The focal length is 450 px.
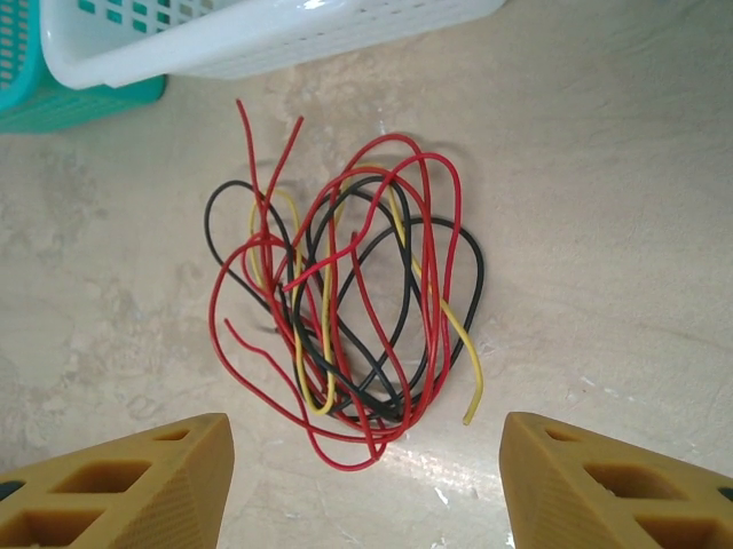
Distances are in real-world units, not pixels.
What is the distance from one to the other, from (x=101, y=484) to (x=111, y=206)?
382 mm

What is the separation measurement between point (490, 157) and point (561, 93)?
4.1 cm

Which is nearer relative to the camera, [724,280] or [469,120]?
[724,280]

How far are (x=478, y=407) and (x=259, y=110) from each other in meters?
0.232

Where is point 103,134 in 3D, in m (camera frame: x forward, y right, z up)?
(0.403, -0.234, 0.124)

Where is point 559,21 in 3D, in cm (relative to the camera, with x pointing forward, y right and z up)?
(20.6, 9.0, 11.6)

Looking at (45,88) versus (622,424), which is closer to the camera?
(622,424)

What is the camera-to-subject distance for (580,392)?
0.662 ft

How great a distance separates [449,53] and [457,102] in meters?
0.027

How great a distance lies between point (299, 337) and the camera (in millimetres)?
255

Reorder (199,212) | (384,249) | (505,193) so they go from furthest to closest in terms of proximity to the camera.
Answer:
(199,212)
(384,249)
(505,193)

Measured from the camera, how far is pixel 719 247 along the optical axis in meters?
0.176

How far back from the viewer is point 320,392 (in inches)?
10.24

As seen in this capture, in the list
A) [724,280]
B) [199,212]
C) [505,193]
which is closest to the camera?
[724,280]

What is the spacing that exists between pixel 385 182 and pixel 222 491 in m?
0.173

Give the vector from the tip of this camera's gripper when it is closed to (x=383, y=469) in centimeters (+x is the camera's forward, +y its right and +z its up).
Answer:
(16.0, 1.0, -7.8)

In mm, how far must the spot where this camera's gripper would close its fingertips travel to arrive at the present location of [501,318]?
143

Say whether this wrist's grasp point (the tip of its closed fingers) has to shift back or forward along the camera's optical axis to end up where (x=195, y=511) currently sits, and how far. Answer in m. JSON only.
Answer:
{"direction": "back", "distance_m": 0.017}

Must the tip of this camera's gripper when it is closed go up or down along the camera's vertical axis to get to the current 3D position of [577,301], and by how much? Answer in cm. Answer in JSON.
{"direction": "up", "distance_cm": 2.1}

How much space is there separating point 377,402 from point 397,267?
0.241 feet

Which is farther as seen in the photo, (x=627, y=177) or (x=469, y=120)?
(x=469, y=120)

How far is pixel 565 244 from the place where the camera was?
8.06 inches

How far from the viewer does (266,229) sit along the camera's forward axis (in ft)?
0.891

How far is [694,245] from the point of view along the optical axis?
180mm

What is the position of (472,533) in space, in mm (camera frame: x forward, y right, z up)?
(227, 55, -133)

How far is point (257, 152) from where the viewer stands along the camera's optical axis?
304 millimetres

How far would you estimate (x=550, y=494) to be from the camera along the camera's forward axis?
7.1 cm
